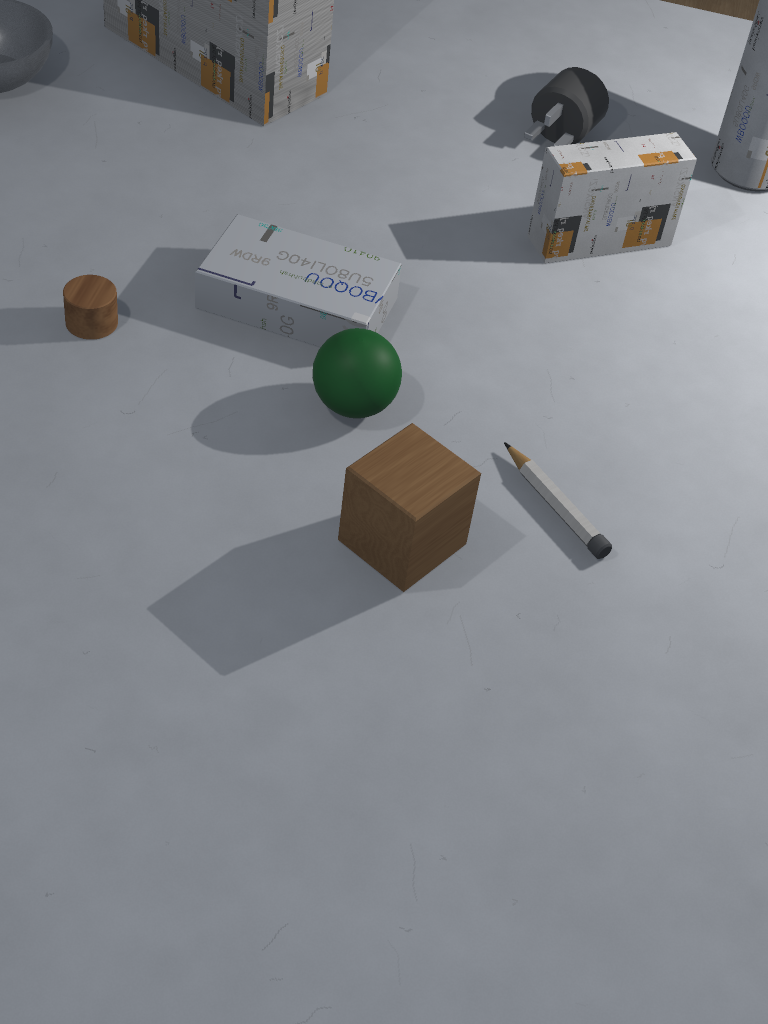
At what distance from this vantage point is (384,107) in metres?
1.026

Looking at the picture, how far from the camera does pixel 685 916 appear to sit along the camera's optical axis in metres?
0.636

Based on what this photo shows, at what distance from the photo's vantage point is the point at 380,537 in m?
0.728

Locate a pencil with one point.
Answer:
(561, 504)

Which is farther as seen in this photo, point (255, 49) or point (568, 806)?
point (255, 49)

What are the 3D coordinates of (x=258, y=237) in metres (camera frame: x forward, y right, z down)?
(0.873, -0.073, -0.160)

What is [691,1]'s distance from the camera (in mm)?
2479

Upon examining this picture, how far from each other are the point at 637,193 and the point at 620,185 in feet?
0.051

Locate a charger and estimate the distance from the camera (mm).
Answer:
(568, 107), 991 mm

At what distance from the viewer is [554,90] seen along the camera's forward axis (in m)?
0.990

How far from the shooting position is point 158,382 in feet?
2.700

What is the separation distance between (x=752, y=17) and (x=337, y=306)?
73.99 inches

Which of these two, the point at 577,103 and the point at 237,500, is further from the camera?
the point at 577,103

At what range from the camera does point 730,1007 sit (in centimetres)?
61.1

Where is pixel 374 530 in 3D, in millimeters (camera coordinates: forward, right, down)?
(729, -5, 9)

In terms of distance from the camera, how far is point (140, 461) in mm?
782

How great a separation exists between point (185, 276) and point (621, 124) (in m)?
0.348

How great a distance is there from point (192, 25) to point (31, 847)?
1.936 feet

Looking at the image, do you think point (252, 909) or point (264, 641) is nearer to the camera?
point (252, 909)
